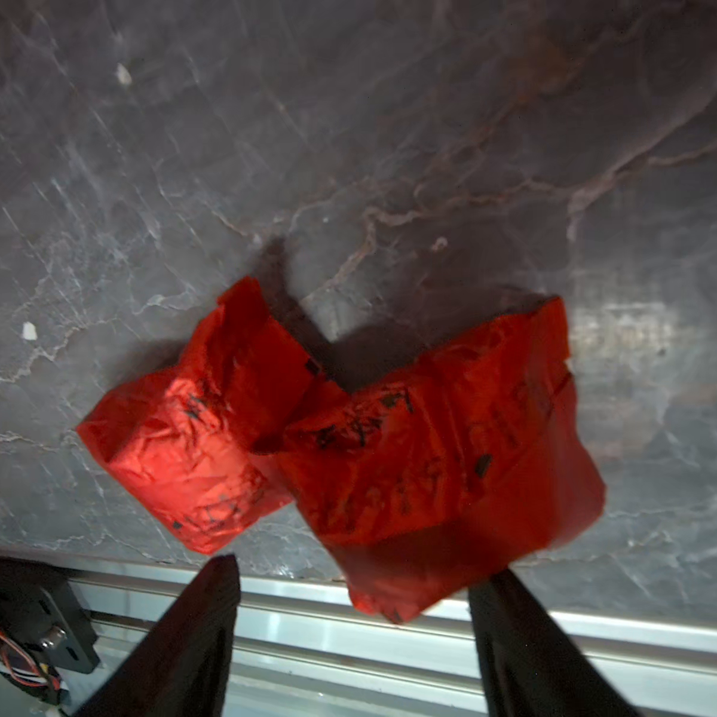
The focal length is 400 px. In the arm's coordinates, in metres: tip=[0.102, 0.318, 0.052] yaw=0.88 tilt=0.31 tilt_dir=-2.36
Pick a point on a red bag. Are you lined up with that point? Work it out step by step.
Red bag: pixel (170, 431)
Spot straight below the gripper: (351, 583)
Offset right in the picture ≈ -0.051 m
Offset up in the picture ≈ 0.025 m
Picture right, in the arm's axes = (cos(yaw), sin(yaw)) = (cos(0.88), sin(0.88)) = (0.637, 0.771)
Picture up, in the arm's axes = (-sin(yaw), cos(yaw)) = (-0.771, 0.637)
Move = offset right * picture right + offset up * picture up = -0.051 * (0.637, 0.771) + 0.025 * (-0.771, 0.637) = (-0.052, -0.023) m
New position = tip + move = (0.102, 0.318) + (-0.052, -0.023) = (0.050, 0.295) m
Distance to move = sqrt((-0.052)^2 + (-0.023)^2) = 0.057 m
Lined up (within 0.02 m)? 0.057 >= 0.02, so no
